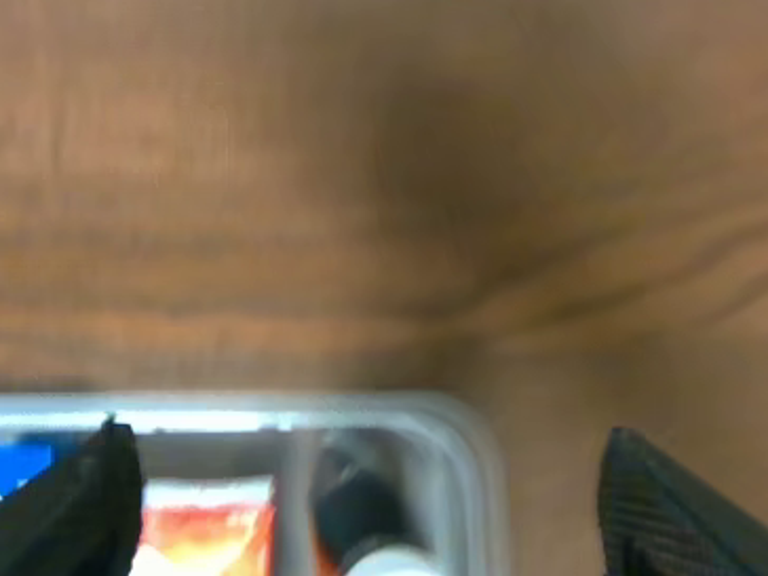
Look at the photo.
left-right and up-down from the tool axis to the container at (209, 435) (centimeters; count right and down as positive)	[-6.1, 10.7]
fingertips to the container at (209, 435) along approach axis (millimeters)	132
